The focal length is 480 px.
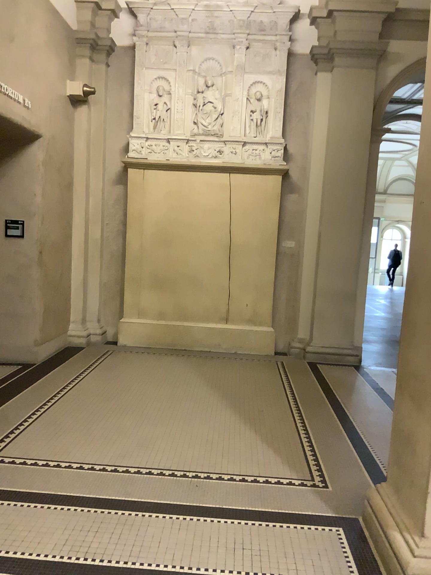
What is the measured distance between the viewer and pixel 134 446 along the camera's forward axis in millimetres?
3605

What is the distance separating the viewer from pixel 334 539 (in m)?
2.62

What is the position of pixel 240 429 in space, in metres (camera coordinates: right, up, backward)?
(0.22, -1.25, -4.05)

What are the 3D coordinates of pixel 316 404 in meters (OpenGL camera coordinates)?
(1.00, -1.21, -4.71)

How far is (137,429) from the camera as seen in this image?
155 inches

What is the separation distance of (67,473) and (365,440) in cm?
240

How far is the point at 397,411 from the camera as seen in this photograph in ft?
8.62

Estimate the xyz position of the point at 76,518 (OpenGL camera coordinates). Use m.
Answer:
(-0.78, -1.33, -2.69)

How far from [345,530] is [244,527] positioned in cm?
57

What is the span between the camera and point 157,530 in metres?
2.61

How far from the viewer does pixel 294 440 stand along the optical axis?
3891mm

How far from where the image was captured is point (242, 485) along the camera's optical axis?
10.3ft

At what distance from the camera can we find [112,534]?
255cm

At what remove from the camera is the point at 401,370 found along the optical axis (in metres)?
2.61

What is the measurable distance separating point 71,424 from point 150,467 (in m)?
0.96
